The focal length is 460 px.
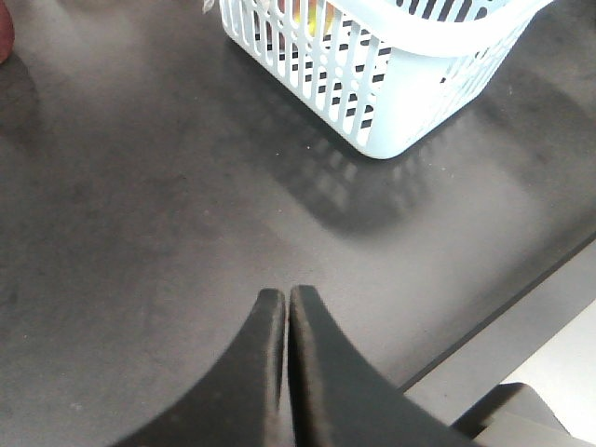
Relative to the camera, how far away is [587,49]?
478 mm

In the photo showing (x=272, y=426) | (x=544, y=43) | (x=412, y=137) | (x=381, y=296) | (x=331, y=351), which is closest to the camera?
(x=272, y=426)

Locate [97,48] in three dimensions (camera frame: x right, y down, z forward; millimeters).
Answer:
(-182, -152, 445)

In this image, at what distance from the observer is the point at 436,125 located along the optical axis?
0.40 metres

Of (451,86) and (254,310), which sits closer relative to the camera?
(254,310)

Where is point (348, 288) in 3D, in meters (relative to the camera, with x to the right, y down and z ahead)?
(0.046, 0.061, 0.332)

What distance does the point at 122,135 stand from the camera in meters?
0.39

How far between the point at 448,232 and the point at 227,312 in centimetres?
18.1

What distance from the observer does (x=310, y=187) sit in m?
0.38

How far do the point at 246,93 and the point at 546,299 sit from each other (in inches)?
11.58

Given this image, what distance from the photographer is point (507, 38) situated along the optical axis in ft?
1.16

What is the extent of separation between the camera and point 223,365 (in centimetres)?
7.9

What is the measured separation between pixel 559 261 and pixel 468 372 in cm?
13.1

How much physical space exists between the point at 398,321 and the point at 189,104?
10.13 inches

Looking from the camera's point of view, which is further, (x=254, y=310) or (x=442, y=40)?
(x=442, y=40)

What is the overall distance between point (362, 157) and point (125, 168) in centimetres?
19.9

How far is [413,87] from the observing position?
0.31 metres

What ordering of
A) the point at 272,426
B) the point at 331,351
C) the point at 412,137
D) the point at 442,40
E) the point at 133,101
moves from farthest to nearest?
the point at 133,101 → the point at 412,137 → the point at 442,40 → the point at 331,351 → the point at 272,426

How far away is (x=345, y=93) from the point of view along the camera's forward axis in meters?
0.35

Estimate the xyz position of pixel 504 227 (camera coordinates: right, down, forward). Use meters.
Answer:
(0.174, 0.018, 0.364)

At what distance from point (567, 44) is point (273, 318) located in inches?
20.66

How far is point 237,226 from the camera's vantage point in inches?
13.90

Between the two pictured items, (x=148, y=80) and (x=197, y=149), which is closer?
(x=197, y=149)
